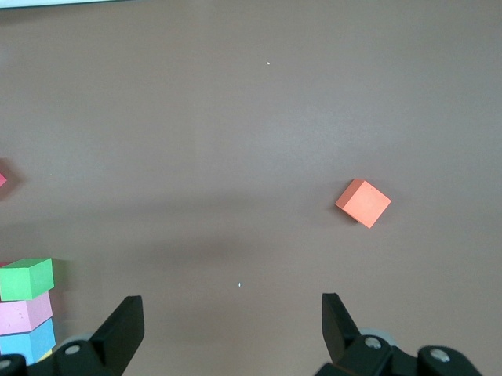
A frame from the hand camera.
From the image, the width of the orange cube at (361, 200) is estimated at 7.4 cm.
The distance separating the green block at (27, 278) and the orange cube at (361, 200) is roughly 62.4 cm.
